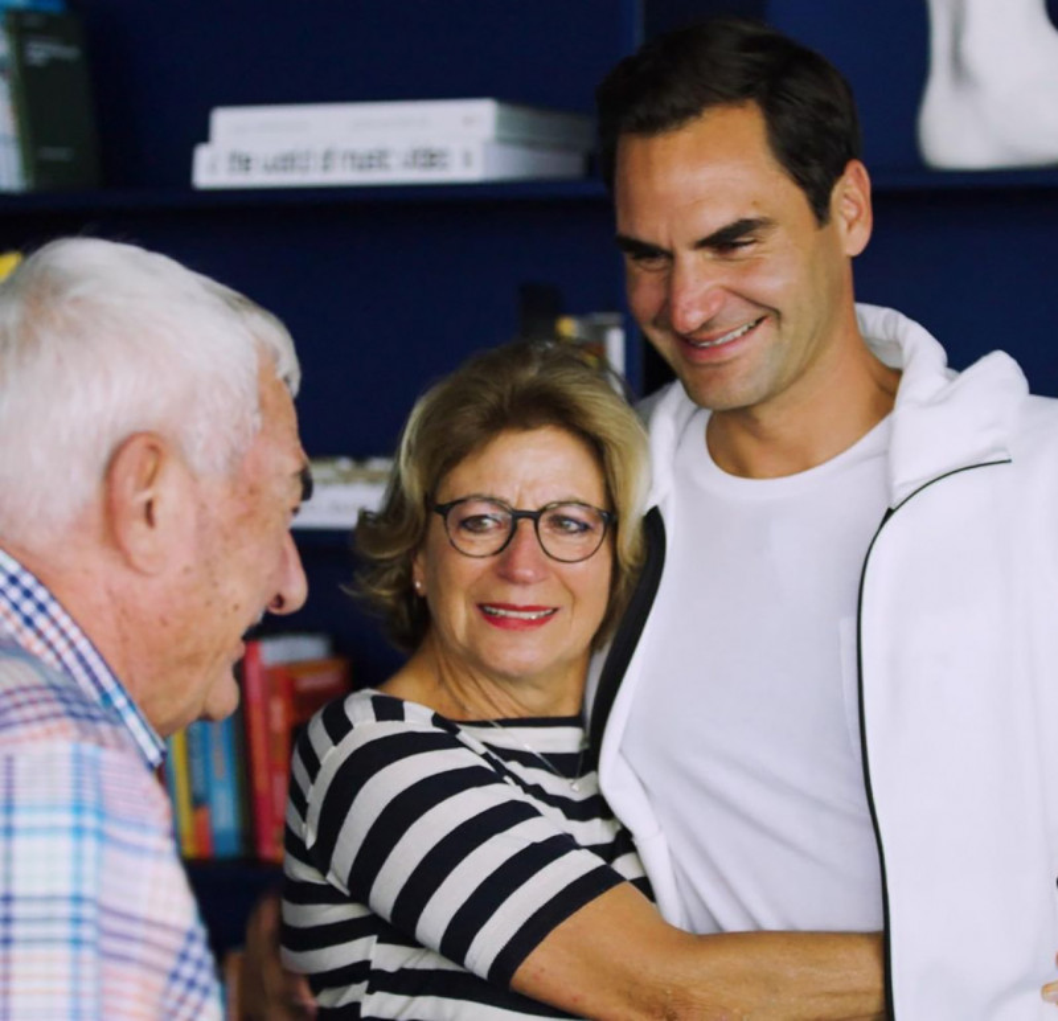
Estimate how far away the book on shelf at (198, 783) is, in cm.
286.3
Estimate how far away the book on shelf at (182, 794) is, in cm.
286.3
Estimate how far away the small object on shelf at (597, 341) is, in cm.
268.8
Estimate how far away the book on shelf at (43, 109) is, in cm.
291.8
